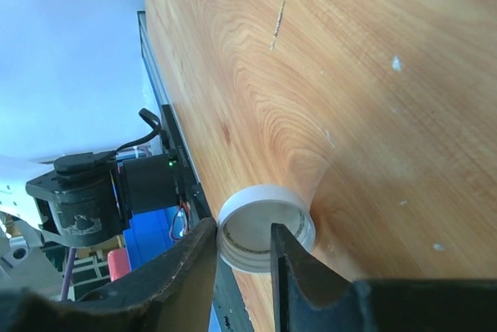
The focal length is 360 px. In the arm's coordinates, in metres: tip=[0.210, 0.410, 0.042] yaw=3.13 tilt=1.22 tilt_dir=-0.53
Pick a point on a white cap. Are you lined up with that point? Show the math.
White cap: pixel (266, 204)
Going straight down, the gripper lands at: (242, 227)
Error right in the picture ≈ 0.001 m
Error up in the picture ≈ 0.009 m
Picture right, in the arm's axes = (cos(yaw), sin(yaw)) = (cos(3.13), sin(3.13)) = (-1.000, 0.012)
Picture up, in the arm's axes = (-sin(yaw), cos(yaw)) = (-0.012, -1.000)
Move = error right · picture right + error up · picture up = 0.001 · (-1.000, 0.012) + 0.009 · (-0.012, -1.000) = (-0.001, -0.009) m
Goal = tip + move = (0.210, 0.410) + (-0.001, -0.009) = (0.209, 0.401) m
Distance to move = √((-0.001)² + (-0.009)²) = 0.009 m
Lined up (within 0.02 m)? 0.009 < 0.02, so yes
